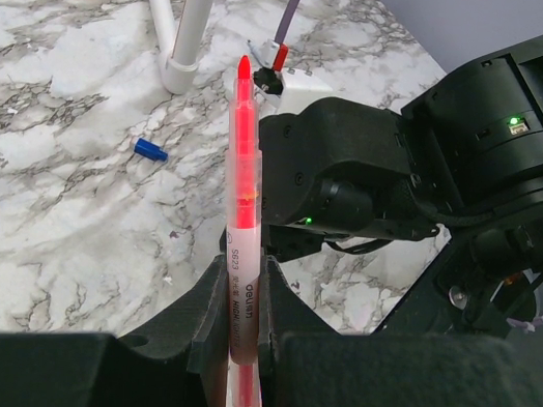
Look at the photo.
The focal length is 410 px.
**How distant is the pink-red pen @ (241, 208) from the blue cap @ (148, 150)?
1: 8.2 in
2: 5.1 in
3: 13.1 in**
3: 13.1 in

**Can you estimate how far the surface at (295, 236) is from the surface at (369, 42)?
1: 19.0 in
2: 11.6 in
3: 51.1 in
4: 31.2 in**
1: 19.0 in

**Please identify which of the blue cap @ (148, 150) and the surface at (512, 131) is nearest the camera.
1: the surface at (512, 131)
2: the blue cap @ (148, 150)**
1: the surface at (512, 131)

